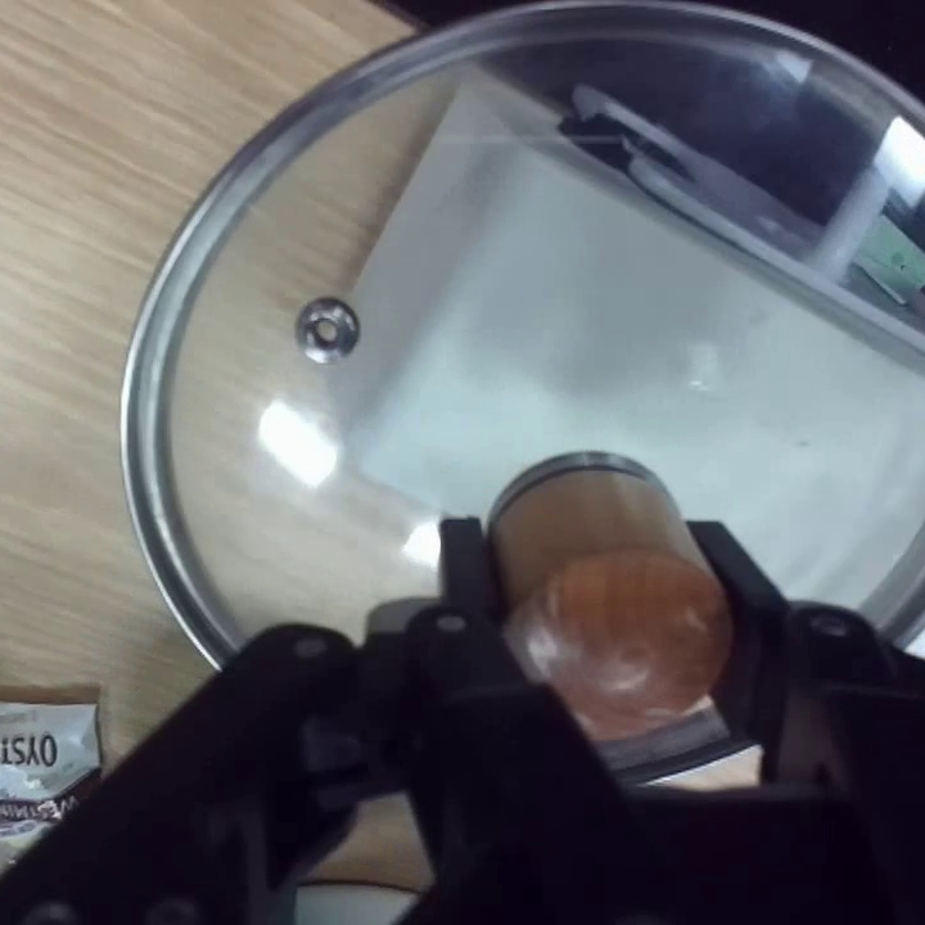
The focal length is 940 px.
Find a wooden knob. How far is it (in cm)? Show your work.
Location: (622, 631)
Edge pixels: (564, 566), (698, 703)
Span in the image = √((698 − 564)² + (703 − 566)²) = 192 px
True span ≈ 3.0 cm
Depth = focal length × true span / span in the image = 940 × 3.0 / 192 = 14.7 cm
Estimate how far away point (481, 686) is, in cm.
10.5
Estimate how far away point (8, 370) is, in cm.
26.2
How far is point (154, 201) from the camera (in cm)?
23.9
